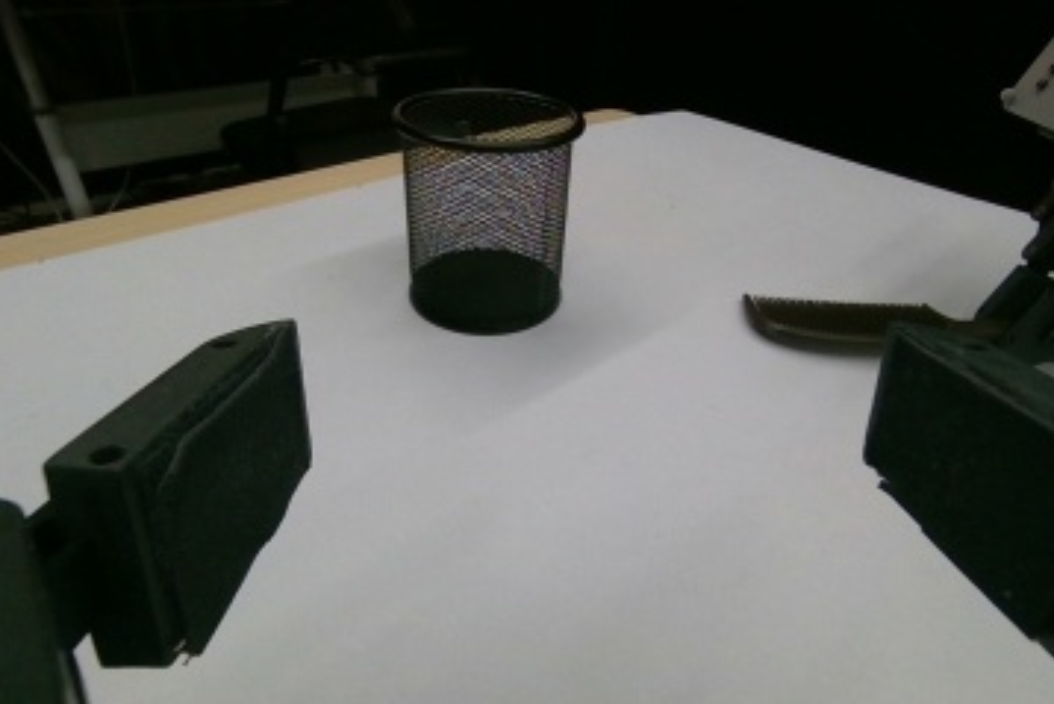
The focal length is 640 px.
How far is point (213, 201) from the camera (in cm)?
48.3
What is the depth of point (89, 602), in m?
0.063
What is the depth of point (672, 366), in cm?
31.5
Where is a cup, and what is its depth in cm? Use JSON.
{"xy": [481, 219], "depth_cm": 29.0}
